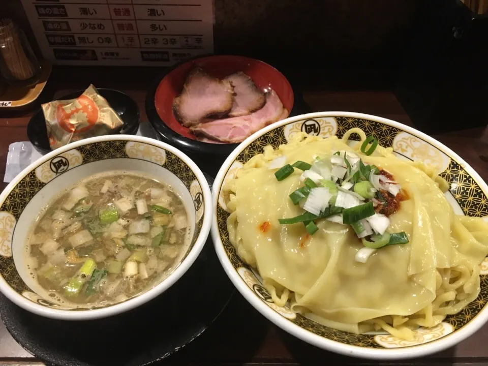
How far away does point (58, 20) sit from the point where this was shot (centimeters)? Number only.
53.5
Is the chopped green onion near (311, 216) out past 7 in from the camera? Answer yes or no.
yes
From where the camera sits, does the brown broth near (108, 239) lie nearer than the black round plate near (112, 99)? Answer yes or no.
yes
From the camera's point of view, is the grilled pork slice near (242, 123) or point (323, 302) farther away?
grilled pork slice near (242, 123)
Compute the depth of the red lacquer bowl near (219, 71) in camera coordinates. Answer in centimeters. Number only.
55.8
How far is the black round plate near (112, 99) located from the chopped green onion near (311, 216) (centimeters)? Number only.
26.9
